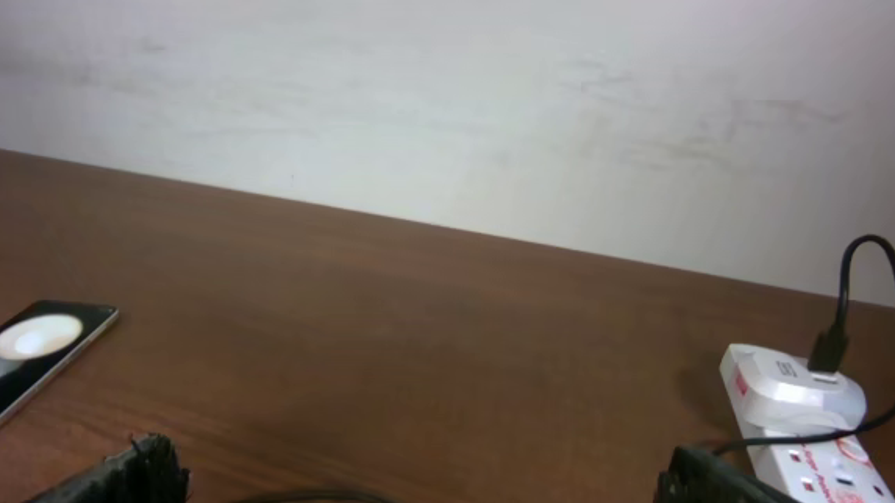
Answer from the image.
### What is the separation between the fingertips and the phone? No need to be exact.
Something like 0.39 metres.

